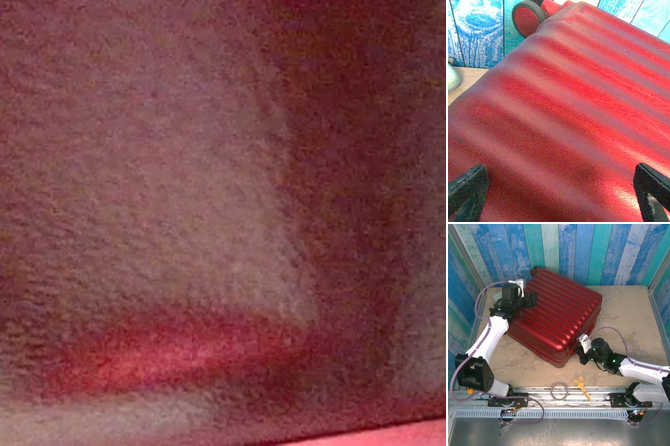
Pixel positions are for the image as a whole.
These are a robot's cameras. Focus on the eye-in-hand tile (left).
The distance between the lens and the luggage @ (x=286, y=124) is 0.040 m.
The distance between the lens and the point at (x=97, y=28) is 0.036 m.
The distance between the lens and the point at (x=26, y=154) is 0.042 m.
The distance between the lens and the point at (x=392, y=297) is 0.049 m.
